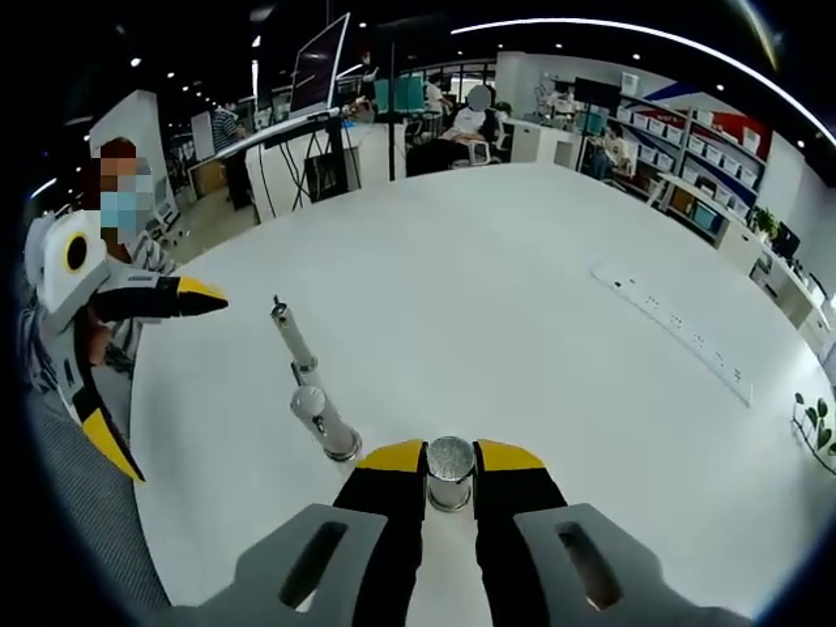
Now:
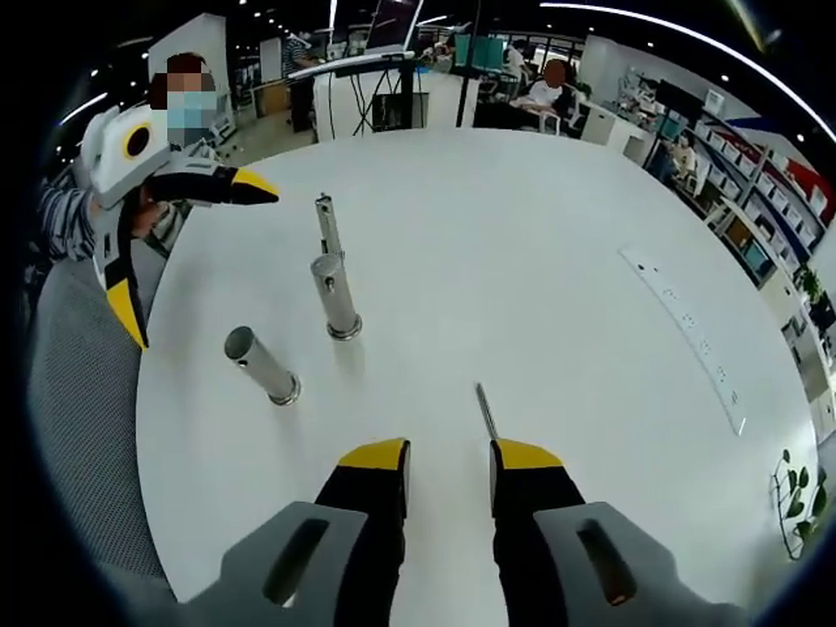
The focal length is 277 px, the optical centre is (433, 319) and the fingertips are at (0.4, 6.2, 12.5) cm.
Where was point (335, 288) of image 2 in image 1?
[326, 426]
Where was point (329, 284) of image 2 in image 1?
[319, 423]
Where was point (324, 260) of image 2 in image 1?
[304, 395]
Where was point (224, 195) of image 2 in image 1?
[171, 308]
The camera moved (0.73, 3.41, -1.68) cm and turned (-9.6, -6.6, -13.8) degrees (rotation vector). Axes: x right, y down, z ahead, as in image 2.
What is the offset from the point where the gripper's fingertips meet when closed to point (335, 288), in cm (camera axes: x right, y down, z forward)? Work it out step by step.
Match in image 1: (326, 426)
Lens distortion: too large to triangulate
Depth by eye ≈ 14.9 cm
Right of the camera ≈ -5.6 cm
Down from the camera ≈ -1.8 cm
Offset = (right, down, depth) − fingertips = (-5.6, -1.8, 14.9) − (0.4, 6.2, 12.5) = (-6.0, -8.0, 2.4) cm
Would the fingertips close on that exact spot? no
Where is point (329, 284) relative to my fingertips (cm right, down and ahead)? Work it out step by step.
Match in image 1: (319, 423)
Lens distortion: too large to triangulate
Depth by eye ≈ 14.7 cm
Right of the camera ≈ -5.9 cm
Down from the camera ≈ -2.0 cm
Offset = (right, down, depth) − fingertips = (-5.9, -2.0, 14.7) − (0.4, 6.2, 12.5) = (-6.3, -8.2, 2.2) cm
Would the fingertips close on that exact spot? no
